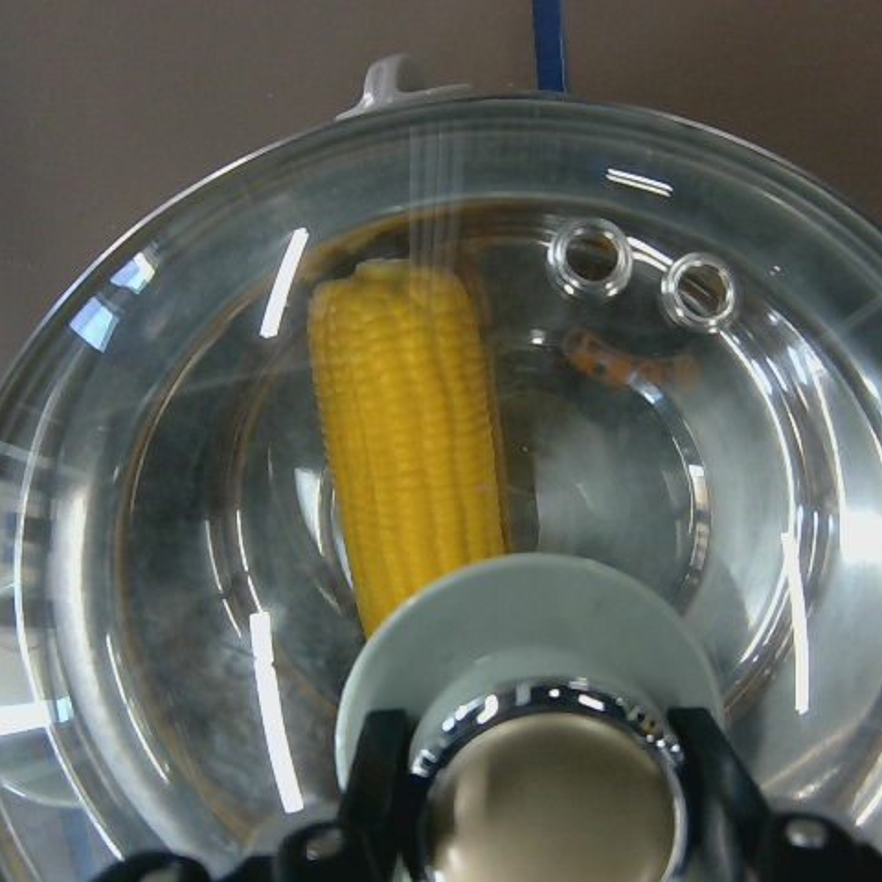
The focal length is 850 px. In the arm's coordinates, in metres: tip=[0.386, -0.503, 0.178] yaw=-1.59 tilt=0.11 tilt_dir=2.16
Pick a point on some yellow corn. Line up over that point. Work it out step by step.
Yellow corn: pixel (397, 353)
Where the gripper would land: (536, 755)
Offset right in the image ≈ -0.038 m
Offset up in the image ≈ 0.071 m
Image right, in the arm's axes = (cos(yaw), sin(yaw)) = (cos(-1.59), sin(-1.59)) = (-0.019, -1.000)
Image up, in the arm's axes = (-sin(yaw), cos(yaw)) = (1.000, -0.019)
Move = offset right × image right + offset up × image up = -0.038 × (-0.019, -1.000) + 0.071 × (1.000, -0.019) = (0.072, 0.037) m
Goal = tip + move = (0.386, -0.503) + (0.072, 0.037) = (0.458, -0.466) m
Length of the move = √(0.072² + 0.037²) = 0.081 m
Lined up before moving (within 0.02 m)? 0.081 ≥ 0.02, so no
